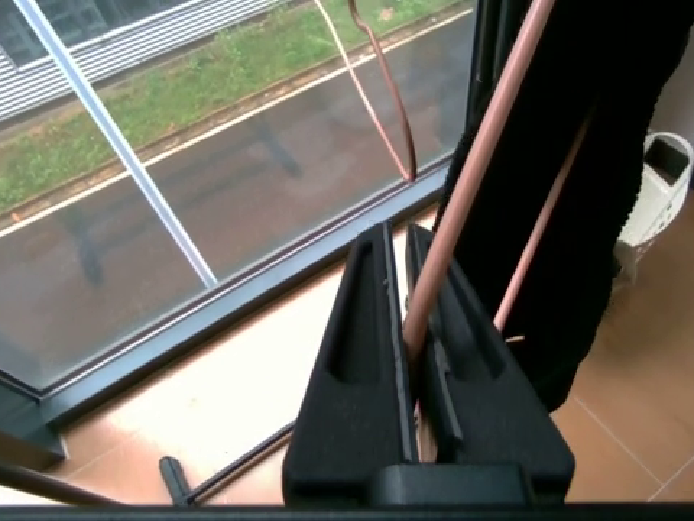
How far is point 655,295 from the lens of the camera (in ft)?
4.203

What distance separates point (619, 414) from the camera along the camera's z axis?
1.110m

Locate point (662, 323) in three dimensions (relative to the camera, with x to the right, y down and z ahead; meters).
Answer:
(0.851, 0.169, 1.230)

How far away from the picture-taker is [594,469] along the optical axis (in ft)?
3.431

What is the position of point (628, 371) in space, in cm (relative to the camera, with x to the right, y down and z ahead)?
(71.7, 28.2, 116.9)

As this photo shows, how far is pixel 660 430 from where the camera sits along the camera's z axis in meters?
1.075

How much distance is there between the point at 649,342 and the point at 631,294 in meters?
0.151

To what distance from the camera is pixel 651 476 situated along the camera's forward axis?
1.020 metres

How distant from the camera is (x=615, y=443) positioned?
42.17 inches

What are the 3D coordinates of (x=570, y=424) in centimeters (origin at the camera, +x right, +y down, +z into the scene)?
(54.0, 39.7, 111.5)

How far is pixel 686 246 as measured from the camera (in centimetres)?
135.8

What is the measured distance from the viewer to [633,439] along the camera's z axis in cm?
107.2

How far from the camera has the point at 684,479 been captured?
3.306 feet
